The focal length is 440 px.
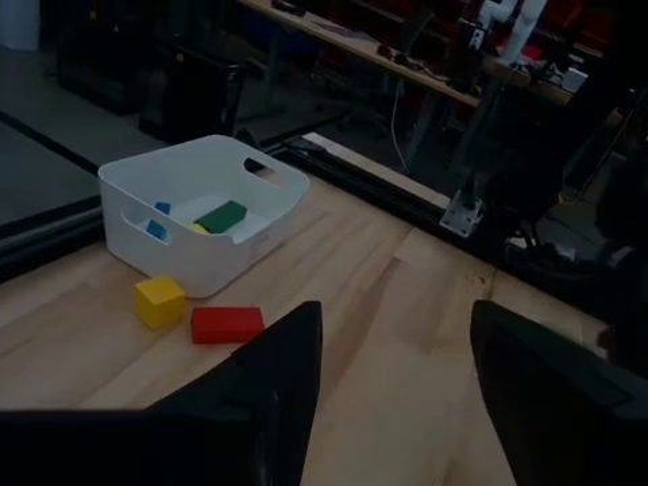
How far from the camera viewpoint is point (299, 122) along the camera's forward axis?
136.76 inches

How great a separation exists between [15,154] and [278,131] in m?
1.608

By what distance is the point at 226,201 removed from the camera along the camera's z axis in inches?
22.49

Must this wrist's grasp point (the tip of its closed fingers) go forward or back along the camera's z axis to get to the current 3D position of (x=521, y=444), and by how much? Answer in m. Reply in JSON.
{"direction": "back", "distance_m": 0.030}

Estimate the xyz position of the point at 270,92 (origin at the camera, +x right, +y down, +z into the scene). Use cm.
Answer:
(-41.9, -120.5, 355.2)

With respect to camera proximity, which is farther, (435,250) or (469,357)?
(435,250)

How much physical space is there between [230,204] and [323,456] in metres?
0.323

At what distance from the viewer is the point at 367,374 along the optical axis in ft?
1.327

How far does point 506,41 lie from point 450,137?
0.993 meters

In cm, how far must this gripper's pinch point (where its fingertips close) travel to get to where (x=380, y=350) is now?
34.2

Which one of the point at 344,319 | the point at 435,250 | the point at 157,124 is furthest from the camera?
the point at 157,124

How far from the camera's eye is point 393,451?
34.4 cm

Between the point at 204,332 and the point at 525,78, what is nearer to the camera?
the point at 204,332

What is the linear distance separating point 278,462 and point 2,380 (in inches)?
12.57

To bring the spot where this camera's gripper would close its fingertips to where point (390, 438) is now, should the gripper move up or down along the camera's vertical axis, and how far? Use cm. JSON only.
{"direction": "down", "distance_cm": 14.0}

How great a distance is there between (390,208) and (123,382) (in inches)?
18.75

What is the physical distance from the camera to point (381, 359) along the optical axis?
0.426 m

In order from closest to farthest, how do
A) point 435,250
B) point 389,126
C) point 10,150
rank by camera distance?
point 435,250 → point 10,150 → point 389,126

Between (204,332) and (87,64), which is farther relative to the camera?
(87,64)

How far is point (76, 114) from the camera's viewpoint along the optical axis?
2.561m

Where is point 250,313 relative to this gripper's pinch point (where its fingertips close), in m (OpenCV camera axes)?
(-0.085, 0.044, 0.295)

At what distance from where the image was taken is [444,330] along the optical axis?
49.4cm

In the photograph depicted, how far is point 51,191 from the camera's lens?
6.363 feet

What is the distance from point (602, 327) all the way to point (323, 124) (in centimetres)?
322.4

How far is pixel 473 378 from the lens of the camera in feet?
1.445

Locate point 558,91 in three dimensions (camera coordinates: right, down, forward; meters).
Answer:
(1.208, -0.784, 2.156)

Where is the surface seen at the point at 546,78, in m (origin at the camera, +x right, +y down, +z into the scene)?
(1.196, -0.884, 2.257)
